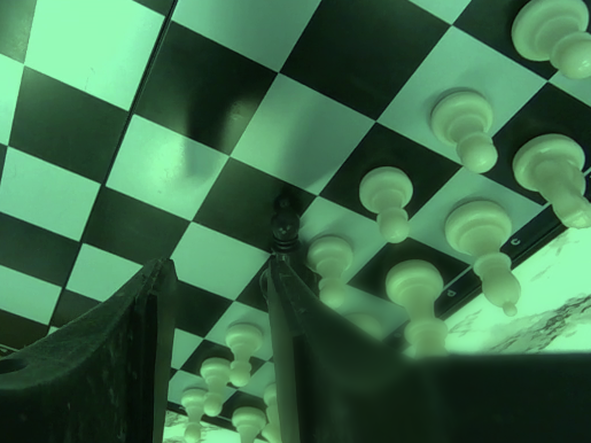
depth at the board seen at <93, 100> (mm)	140
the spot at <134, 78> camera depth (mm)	135
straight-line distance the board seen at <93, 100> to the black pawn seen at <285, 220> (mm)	70
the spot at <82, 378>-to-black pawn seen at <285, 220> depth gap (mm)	102
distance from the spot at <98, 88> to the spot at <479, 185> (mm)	118
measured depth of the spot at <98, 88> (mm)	137
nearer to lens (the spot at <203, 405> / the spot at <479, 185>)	spot at <479, 185>
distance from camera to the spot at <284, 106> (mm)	142
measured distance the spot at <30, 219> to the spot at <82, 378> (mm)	131
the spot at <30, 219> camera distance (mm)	172
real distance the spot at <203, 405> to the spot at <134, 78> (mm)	168
